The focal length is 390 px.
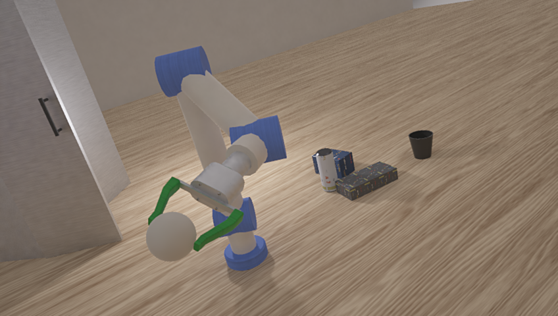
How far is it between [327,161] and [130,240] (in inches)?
26.53

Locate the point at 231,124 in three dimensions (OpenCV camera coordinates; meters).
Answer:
(-0.089, -0.063, 0.722)

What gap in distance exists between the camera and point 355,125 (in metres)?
1.746

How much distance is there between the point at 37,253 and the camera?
126.2cm

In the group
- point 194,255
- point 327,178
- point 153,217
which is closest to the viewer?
point 153,217

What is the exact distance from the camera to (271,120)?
711mm

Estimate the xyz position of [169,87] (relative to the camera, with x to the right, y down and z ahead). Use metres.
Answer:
(-0.216, -0.139, 0.763)

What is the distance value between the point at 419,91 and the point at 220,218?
4.793 ft

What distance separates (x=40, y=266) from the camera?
121.5 cm

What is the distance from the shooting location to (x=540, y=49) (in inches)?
86.41

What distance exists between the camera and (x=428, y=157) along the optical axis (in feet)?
4.230

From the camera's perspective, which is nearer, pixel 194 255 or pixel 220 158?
pixel 220 158

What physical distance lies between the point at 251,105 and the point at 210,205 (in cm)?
200.1

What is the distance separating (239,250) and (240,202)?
0.130 metres

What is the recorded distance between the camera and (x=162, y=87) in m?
0.763

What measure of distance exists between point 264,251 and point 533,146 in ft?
2.952

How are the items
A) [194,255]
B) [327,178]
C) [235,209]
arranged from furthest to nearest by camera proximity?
[327,178], [194,255], [235,209]

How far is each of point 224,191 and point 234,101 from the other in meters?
0.219

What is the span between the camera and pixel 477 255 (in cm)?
82.8

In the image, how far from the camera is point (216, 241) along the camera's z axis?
3.670 ft

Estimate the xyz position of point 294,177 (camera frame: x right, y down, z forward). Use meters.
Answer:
(0.056, 0.070, 1.391)

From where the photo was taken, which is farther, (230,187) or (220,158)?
(220,158)

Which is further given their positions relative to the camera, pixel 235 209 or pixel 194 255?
pixel 194 255
